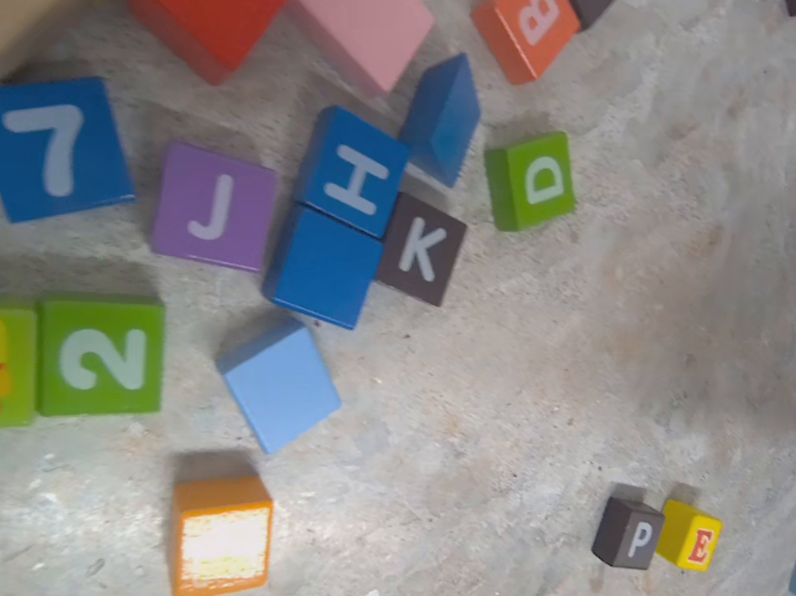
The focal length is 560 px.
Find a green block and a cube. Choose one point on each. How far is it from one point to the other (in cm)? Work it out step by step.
Green block: at (530, 169), depth ≈ 20.9 cm
Cube: at (44, 127), depth ≈ 13.5 cm
Gap in the image plane ≈ 13.0 cm
Depth gap = 20.9 − 13.5 = 7.4 cm
Straight-line distance = √(gap in the image plane² + depth gap²) = √(13.0² + 7.4²) = 15.0 cm
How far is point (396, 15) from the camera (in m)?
0.173
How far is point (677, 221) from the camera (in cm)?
27.6
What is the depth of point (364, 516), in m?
0.217
